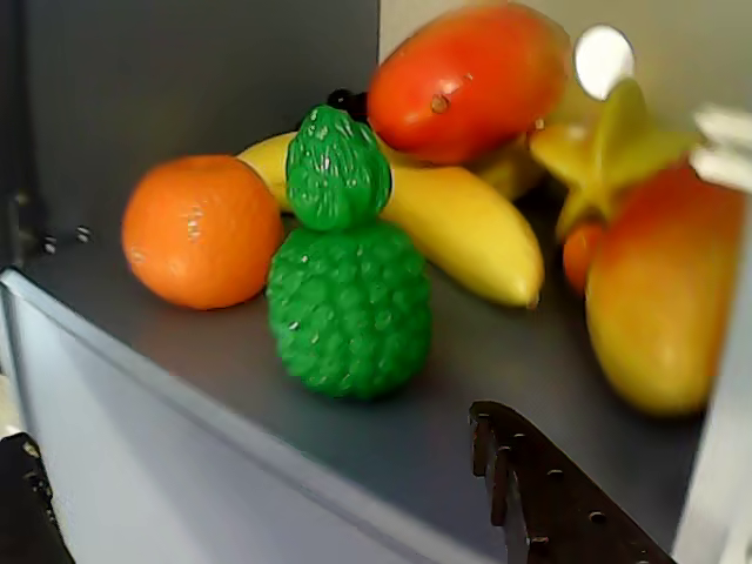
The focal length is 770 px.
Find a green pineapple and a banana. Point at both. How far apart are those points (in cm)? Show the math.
Green pineapple: pixel (347, 283), depth ≈ 18.7 cm
Banana: pixel (458, 235), depth ≈ 27.0 cm
Gap across the image ≈ 3.7 cm
Depth gap = 27.0 − 18.7 = 8.3 cm
Distance = √(gap across the image² + depth gap²) = √(3.7² + 8.3²) = 9.1 cm
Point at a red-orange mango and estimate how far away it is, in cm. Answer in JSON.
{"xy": [470, 78], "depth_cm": 27.4}
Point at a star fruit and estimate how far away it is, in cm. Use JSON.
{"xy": [605, 147], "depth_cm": 26.6}
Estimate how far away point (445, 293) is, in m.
0.270
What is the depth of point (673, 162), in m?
0.236
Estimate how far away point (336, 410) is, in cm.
20.4
